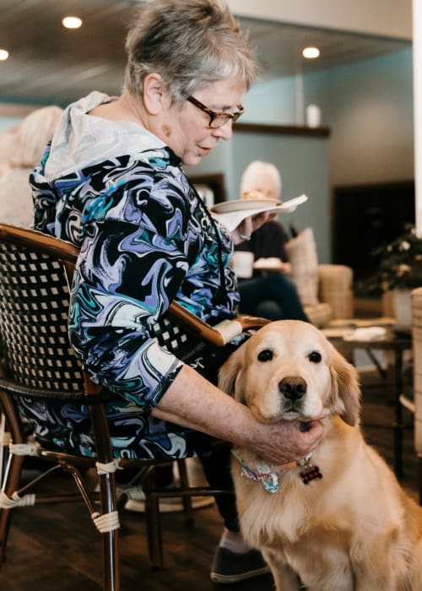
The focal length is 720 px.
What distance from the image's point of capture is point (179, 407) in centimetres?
123

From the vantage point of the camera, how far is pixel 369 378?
4.89m

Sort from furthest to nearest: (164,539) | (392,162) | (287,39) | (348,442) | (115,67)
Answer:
(392,162) > (115,67) > (287,39) > (164,539) > (348,442)

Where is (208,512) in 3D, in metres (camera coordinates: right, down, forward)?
(-0.01, 0.77, 2.56)

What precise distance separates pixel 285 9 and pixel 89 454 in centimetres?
472

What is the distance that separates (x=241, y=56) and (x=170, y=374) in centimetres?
64

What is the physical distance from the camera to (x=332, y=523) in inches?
53.7

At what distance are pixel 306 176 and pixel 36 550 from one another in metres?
5.99

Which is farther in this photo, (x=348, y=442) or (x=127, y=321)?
(x=348, y=442)

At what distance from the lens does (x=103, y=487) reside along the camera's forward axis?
4.73 ft

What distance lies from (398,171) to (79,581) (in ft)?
28.5

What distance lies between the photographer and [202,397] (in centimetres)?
124

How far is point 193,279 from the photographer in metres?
1.44

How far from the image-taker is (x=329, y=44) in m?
6.84

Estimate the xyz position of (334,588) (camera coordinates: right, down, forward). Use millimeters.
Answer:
(244, 579, 1428)

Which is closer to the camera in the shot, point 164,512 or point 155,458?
point 155,458

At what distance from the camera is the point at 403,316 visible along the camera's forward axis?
344cm

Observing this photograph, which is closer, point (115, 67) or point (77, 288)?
point (77, 288)

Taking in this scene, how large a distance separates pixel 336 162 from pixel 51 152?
9657mm

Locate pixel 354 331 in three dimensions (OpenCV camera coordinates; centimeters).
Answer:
(70, 18, 354)

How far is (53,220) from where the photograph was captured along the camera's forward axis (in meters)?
1.45

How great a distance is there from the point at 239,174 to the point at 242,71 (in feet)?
19.3

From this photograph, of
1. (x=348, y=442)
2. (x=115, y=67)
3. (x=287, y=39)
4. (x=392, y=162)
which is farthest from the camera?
(x=392, y=162)
